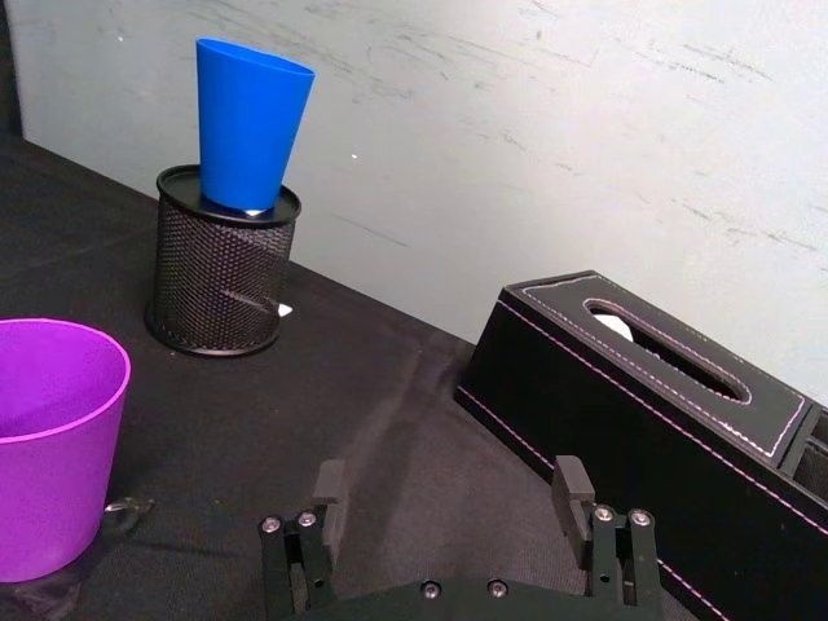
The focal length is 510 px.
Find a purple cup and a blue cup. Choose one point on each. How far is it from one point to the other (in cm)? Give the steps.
Purple cup: pixel (65, 371), depth ≈ 19.7 cm
Blue cup: pixel (254, 91), depth ≈ 26.0 cm
Offset across the image ≈ 14.7 cm
Depth offset = 26.0 − 19.7 = 6.3 cm
Distance = √(offset across the image² + depth offset²) = √(14.7² + 6.3²) = 16.0 cm
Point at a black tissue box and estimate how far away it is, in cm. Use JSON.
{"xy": [686, 434], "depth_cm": 26.2}
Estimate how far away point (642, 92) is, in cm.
55.5
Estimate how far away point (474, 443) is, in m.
0.34
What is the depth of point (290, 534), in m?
0.14
